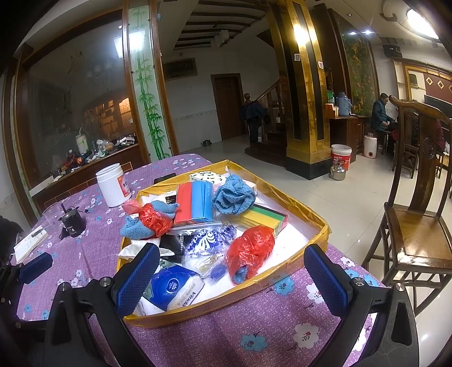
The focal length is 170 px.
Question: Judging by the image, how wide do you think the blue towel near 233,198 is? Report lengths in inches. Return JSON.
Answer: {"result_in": 1.9}

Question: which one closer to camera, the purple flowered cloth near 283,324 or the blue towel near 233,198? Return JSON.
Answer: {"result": "purple flowered cloth"}

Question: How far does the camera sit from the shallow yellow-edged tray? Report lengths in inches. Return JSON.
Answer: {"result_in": 5.1}

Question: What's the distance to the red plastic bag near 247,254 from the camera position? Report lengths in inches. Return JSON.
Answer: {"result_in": 6.3}

